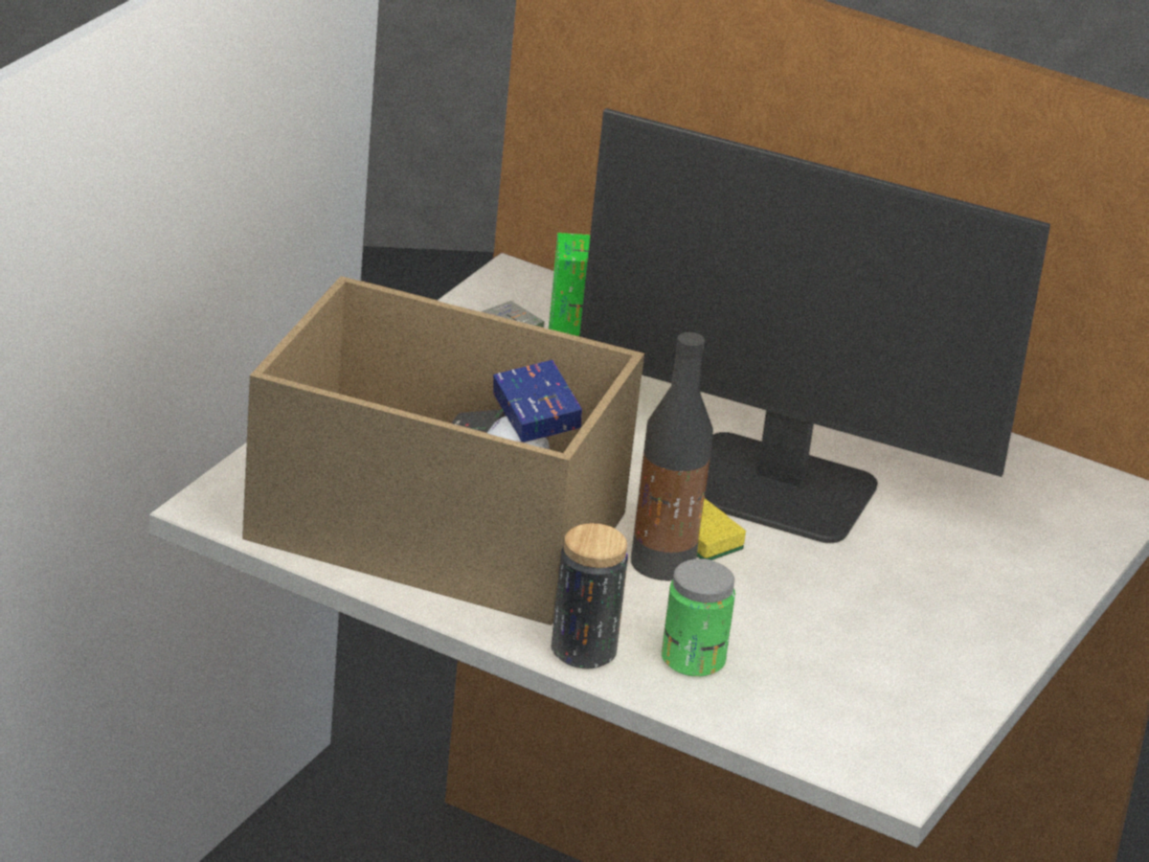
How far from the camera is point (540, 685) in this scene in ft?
11.852

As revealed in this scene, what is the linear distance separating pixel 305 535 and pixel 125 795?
88.4 cm

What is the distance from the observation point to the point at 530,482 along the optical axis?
359.8cm

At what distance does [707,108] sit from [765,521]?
0.584m

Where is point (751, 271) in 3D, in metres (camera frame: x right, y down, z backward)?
(0.207, -0.187, -3.836)

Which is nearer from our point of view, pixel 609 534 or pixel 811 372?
pixel 609 534

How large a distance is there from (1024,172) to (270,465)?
3.253ft

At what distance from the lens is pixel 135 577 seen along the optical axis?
14.103ft

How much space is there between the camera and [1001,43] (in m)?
6.247

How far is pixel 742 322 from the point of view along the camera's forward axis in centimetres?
387.3

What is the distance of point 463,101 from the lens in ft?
20.429

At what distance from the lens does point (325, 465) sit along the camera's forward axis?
3683mm

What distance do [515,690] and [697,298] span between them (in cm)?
104.1

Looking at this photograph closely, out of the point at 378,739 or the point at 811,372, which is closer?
the point at 811,372

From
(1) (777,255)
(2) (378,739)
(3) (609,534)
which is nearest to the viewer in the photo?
(3) (609,534)

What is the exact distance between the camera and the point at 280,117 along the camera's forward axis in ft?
13.900

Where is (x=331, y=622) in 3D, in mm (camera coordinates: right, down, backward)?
(-361, 284, -4873)

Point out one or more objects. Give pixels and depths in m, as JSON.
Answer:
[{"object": "box", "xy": [537, 401], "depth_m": 3.727}, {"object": "bottle", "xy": [673, 470], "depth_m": 3.701}]
